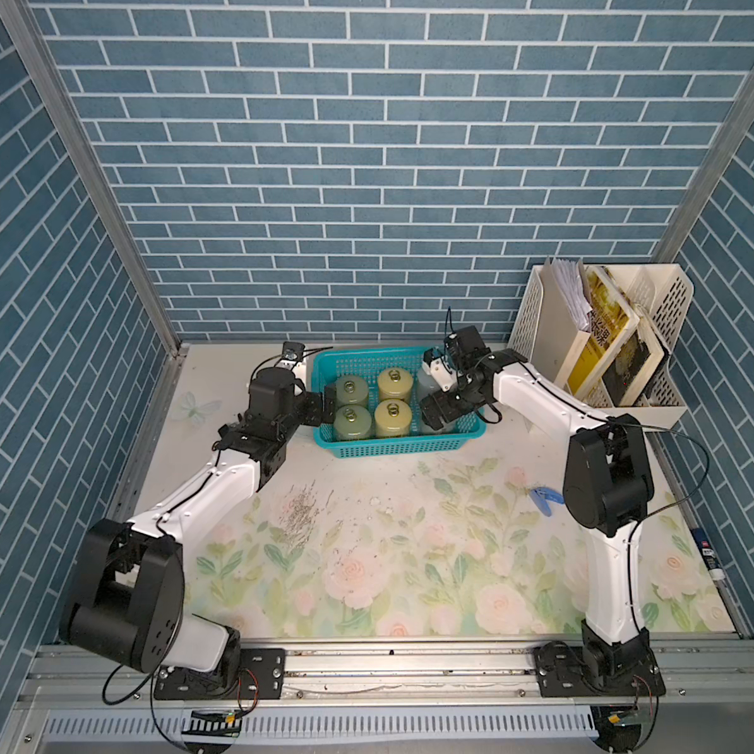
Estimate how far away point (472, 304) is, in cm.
117.7
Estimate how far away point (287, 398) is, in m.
0.68
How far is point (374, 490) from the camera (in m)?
0.97
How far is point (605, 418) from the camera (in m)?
0.59
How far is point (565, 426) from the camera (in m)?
0.60
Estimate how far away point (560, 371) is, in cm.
90.5
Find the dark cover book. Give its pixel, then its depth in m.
(640, 353), 0.954 m
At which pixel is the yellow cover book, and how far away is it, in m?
(613, 316), 0.946 m
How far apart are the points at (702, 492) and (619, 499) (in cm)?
55.2
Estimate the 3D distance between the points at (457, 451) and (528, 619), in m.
0.34
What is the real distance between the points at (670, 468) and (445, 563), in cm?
59.1
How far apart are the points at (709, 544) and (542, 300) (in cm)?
59.3
